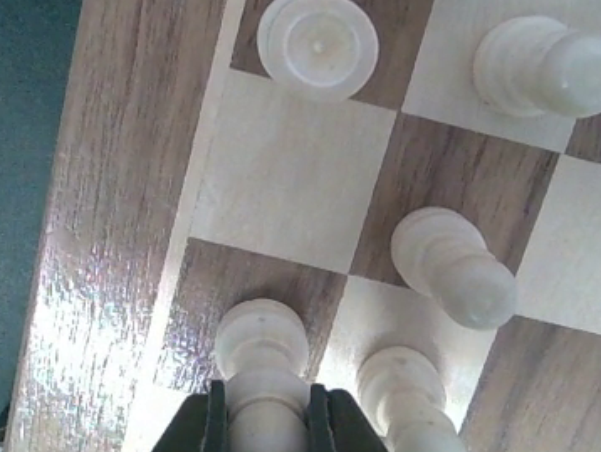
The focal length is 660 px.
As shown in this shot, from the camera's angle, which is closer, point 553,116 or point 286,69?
point 286,69

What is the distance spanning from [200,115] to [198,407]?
50 mm

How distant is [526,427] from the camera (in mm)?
132

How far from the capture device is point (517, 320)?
12.6 centimetres

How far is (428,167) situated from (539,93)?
2.7 centimetres

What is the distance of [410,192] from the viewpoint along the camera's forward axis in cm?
11.8

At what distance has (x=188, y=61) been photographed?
0.356 ft

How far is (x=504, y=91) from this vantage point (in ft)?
0.342

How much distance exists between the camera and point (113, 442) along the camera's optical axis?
128 mm

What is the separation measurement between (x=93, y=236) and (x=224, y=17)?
45mm

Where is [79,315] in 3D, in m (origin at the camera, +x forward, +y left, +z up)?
(0.120, 0.041, -0.017)

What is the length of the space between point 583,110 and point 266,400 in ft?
0.191

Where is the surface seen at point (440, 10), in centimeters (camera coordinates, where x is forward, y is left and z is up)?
(10.9, -2.3, 3.6)

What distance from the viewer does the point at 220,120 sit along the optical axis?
0.366ft

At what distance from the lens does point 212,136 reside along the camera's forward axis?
112 mm

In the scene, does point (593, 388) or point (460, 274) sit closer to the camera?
point (460, 274)

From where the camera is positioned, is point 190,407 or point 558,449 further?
point 558,449

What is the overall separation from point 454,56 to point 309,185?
0.107 feet

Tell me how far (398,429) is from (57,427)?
0.215ft

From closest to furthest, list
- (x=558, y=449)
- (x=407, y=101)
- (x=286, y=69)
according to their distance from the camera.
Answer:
(x=286, y=69) → (x=407, y=101) → (x=558, y=449)

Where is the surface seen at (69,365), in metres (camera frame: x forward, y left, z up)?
(0.122, 0.044, -0.026)

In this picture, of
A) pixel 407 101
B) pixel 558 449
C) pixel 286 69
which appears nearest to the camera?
pixel 286 69

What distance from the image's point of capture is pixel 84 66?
107mm
